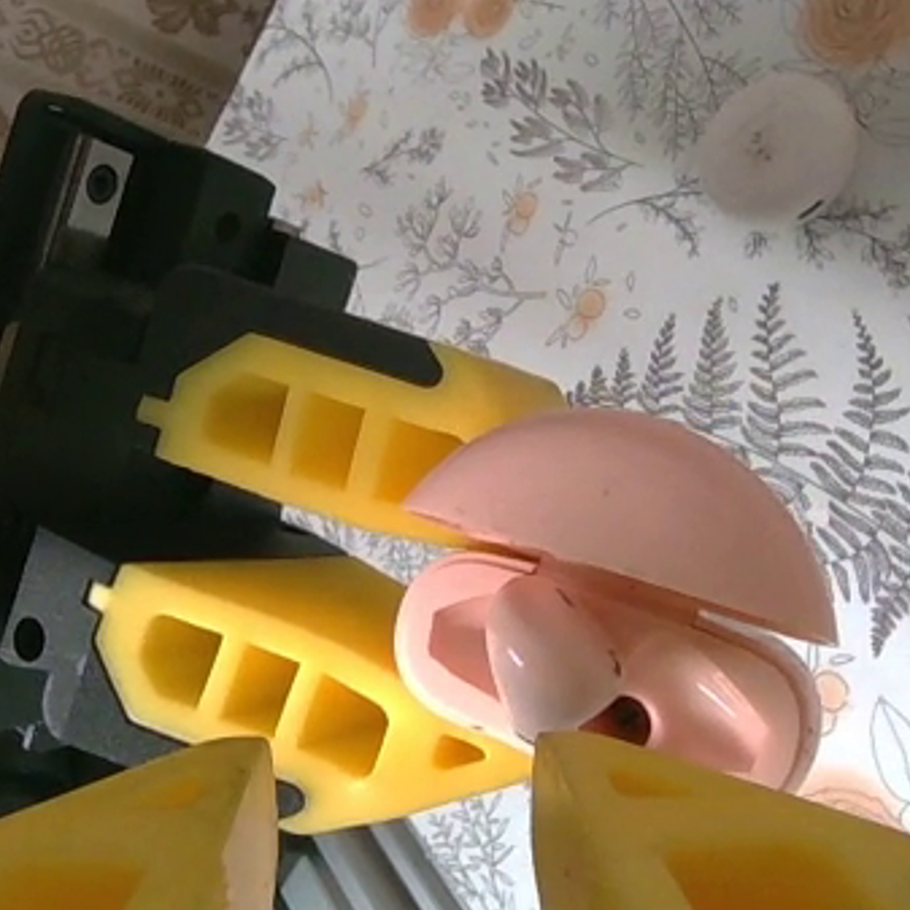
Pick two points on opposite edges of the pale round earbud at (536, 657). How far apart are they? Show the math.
Physical size ≈ 1.2 cm
Edge pixels: (495, 678), (597, 627)
Apparent size = √((597 - 495)² + (678 - 627)²) = 114 px
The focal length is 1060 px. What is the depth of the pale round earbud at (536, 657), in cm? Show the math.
Depth = focal length · physical size / apparent size = 1060 · 1.2 / 114 = 11.2 cm
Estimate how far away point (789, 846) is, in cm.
7.0
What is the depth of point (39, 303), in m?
0.14
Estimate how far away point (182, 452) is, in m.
0.14
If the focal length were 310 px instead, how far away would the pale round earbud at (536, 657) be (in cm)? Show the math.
Depth = focal length · physical size / apparent size = 310 · 1.2 / 114 = 3.3 cm
